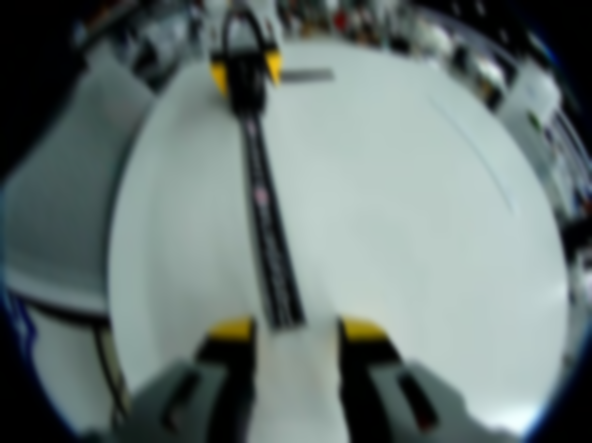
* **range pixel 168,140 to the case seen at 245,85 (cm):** 12.5
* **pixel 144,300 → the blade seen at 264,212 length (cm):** 13.4
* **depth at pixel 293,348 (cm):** 11.9
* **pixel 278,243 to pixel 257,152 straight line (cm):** 9.7
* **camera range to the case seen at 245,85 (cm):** 17.4
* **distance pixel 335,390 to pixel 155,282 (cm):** 16.9
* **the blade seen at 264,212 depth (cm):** 14.9
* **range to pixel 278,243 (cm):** 13.9
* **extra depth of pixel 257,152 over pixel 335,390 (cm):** 7.2
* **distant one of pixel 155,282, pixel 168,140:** pixel 168,140
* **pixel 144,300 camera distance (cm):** 12.2
